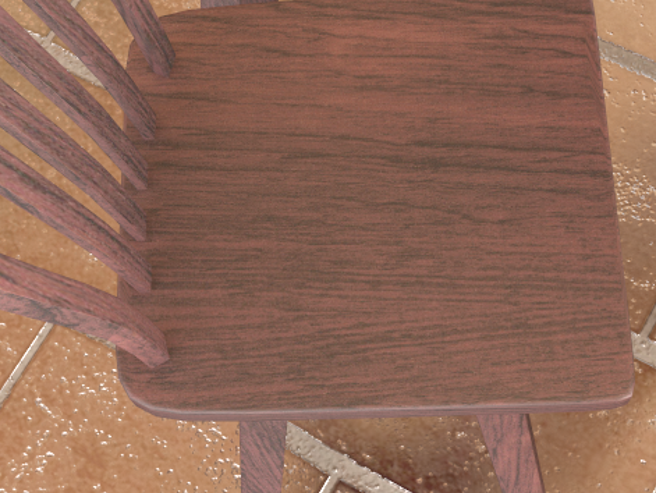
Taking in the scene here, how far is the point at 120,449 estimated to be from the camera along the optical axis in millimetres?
1873

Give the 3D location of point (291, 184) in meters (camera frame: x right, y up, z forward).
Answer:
(-0.03, 0.05, 1.07)

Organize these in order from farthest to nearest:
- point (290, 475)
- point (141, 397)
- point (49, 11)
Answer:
point (290, 475), point (141, 397), point (49, 11)

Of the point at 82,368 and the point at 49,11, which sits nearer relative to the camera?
the point at 49,11

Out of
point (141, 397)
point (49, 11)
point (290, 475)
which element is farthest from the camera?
point (290, 475)

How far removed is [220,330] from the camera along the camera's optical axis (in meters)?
1.03

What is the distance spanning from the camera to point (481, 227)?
41.1 inches

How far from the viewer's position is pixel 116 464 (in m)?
1.86

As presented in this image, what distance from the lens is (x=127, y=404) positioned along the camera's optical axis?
1898mm

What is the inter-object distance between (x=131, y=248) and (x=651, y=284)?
43.9 inches

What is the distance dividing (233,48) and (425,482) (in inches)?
35.5

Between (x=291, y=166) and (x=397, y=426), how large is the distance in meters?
0.86

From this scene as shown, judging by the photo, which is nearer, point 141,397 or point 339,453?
point 141,397

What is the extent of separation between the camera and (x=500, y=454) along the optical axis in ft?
4.68

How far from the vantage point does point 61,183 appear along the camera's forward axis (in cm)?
205

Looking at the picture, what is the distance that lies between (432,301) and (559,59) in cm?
25

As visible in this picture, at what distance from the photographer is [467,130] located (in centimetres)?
108

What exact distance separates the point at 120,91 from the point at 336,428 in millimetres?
947

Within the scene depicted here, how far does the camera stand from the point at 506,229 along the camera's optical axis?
1.04 m

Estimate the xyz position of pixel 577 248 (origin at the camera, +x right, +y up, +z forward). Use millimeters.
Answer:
(207, -2, 1030)

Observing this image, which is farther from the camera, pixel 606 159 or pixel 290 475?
pixel 290 475

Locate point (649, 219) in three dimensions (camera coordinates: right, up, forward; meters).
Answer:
(0.50, 0.04, 1.95)

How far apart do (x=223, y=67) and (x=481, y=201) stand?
0.87ft
